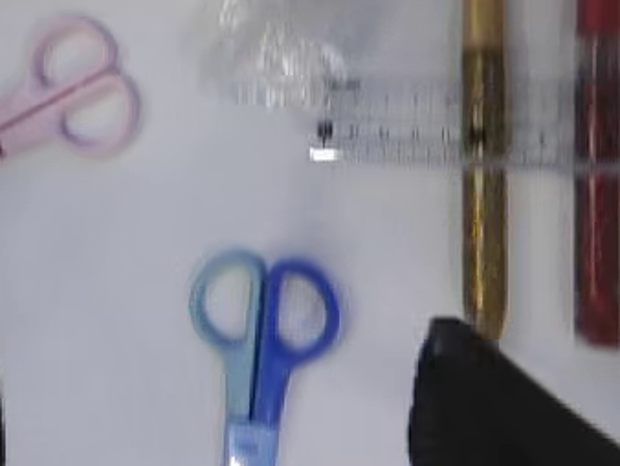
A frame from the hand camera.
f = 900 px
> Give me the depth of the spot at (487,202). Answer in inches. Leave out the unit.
12.0
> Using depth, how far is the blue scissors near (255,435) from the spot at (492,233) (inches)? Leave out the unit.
4.2
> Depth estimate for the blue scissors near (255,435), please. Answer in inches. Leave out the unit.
12.5
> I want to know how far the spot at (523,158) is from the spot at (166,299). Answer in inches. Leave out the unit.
5.3
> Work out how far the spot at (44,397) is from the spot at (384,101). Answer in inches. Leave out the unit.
6.5
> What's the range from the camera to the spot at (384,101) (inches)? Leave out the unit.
12.5
